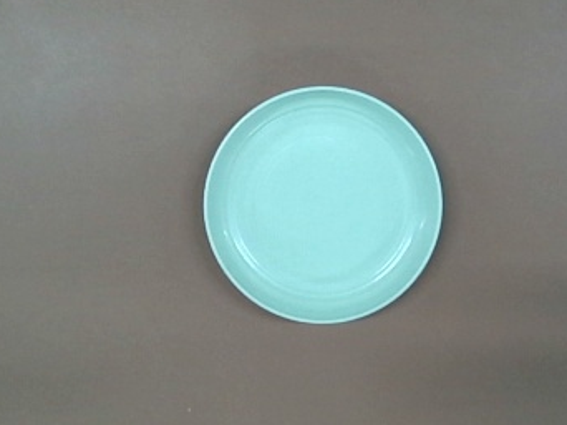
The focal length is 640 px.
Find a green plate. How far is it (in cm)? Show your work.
Position in the image: (322, 195)
Opposite edges: (204, 205), (441, 205)
Span in pixels = 441 - 204 = 237 px
Physical span ≈ 19.9 cm
Distance = focal length · physical span / span in pixels = 640 · 19.9 / 237 = 53.7 cm
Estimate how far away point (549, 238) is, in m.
0.563
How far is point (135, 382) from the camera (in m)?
0.586
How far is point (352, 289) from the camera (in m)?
0.559
